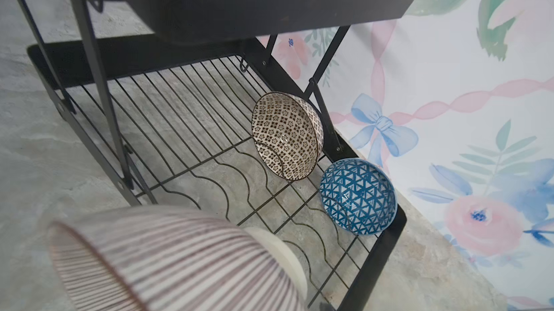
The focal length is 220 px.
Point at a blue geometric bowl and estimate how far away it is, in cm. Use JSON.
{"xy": [357, 191], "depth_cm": 36.8}
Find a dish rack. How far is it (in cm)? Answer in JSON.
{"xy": [154, 101], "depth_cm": 32.2}
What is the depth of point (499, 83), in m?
0.325
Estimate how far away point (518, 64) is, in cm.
30.6
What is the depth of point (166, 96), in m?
0.334
